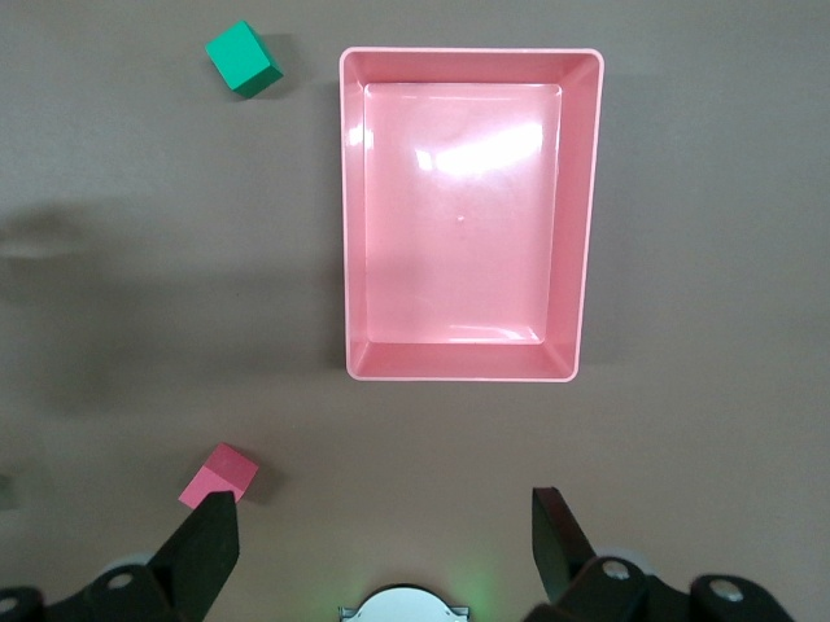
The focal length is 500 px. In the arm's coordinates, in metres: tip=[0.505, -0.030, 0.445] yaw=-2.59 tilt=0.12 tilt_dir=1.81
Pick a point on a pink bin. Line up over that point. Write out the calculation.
Pink bin: at (459, 368)
Where the gripper would land: (418, 277)
Offset right in the picture: about 0.045 m
Offset up in the picture: about -0.089 m
Picture right, in the arm's axes = (cos(yaw), sin(yaw)) = (cos(-2.59), sin(-2.59)) = (-0.852, -0.524)
Picture up, in the arm's axes = (-sin(yaw), cos(yaw)) = (0.524, -0.852)
Move = offset right * picture right + offset up * picture up = 0.045 * (-0.852, -0.524) + (-0.089) * (0.524, -0.852) = (-0.085, 0.052) m
New position = tip + move = (0.505, -0.030) + (-0.085, 0.052) = (0.420, 0.022) m
Length of the move = sqrt((-0.085)^2 + 0.052^2) = 0.100 m
Lined up before moving (within 0.02 m)? 0.100 >= 0.02, so no
